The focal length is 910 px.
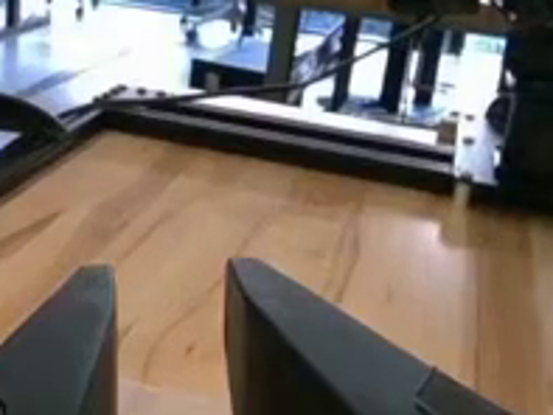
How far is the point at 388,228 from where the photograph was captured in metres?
0.70

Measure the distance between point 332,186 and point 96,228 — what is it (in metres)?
0.23

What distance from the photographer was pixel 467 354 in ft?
1.76

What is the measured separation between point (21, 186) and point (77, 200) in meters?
0.05

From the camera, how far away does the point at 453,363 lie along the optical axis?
523mm

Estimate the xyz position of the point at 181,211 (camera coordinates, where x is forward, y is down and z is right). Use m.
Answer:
(0.665, 0.003, -0.071)

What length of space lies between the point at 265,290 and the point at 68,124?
0.68m

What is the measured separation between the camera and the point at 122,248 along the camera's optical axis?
591 millimetres

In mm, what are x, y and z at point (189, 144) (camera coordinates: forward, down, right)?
(810, -56, -79)

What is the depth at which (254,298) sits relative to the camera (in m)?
0.10

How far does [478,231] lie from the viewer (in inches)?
28.36

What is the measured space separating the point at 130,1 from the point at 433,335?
456.0 centimetres

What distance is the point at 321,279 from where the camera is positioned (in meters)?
0.59

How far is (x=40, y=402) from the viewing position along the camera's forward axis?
68 millimetres

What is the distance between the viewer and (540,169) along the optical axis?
771 mm

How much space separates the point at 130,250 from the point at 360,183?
0.829 ft

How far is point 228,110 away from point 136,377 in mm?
462

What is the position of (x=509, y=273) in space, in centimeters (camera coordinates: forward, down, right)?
(65.4, 4.2, 14.9)
